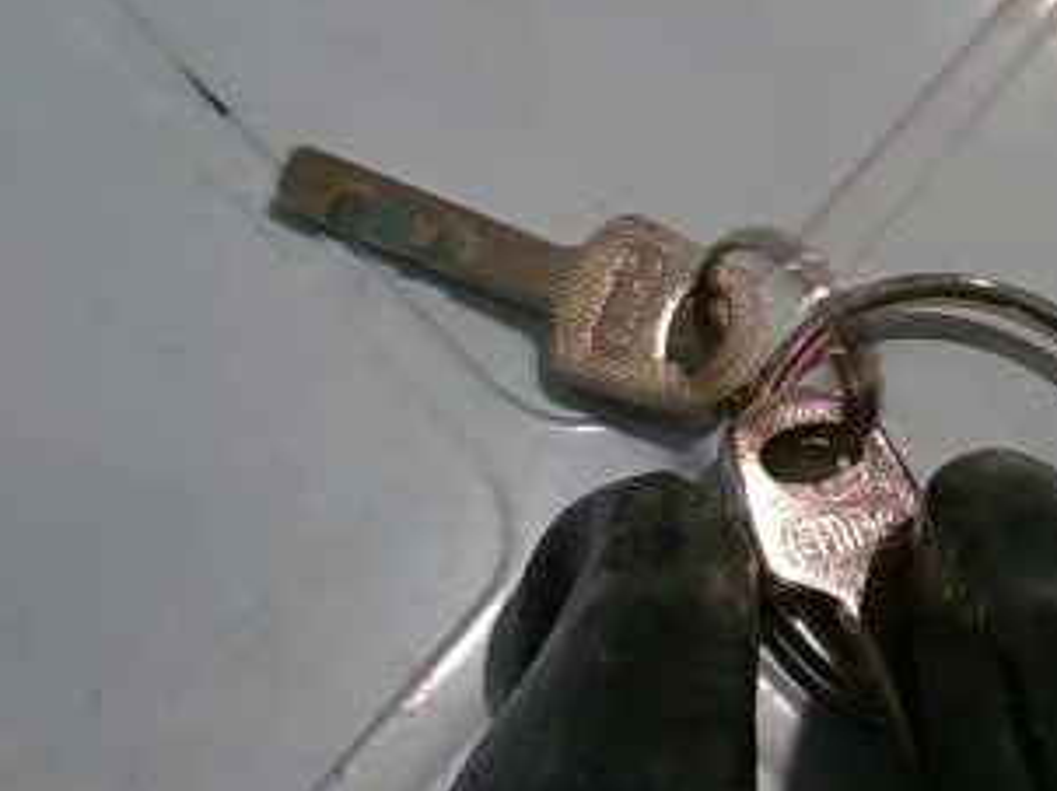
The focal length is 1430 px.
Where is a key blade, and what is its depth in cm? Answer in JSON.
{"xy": [502, 264], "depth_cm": 11.8}
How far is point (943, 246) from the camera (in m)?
0.130
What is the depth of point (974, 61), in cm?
14.3
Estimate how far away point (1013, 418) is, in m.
0.123
